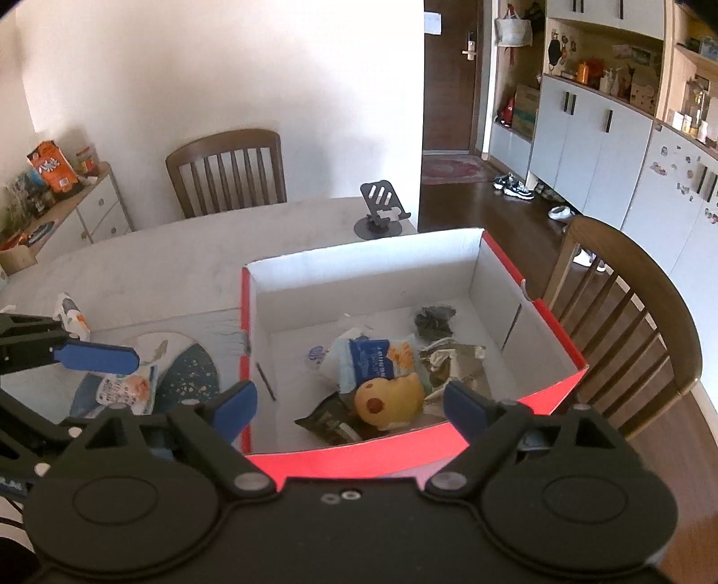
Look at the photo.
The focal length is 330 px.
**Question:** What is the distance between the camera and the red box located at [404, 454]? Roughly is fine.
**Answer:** 0.24 metres

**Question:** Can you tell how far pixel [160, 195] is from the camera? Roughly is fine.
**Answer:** 1.17 metres

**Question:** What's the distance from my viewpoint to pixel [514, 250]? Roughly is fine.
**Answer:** 1.76 metres

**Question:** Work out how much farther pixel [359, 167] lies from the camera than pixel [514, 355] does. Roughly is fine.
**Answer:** 0.92 metres

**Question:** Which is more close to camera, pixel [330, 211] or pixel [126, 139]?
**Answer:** Pixel [330, 211]

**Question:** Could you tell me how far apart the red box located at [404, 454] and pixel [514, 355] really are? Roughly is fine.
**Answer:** 0.18 metres

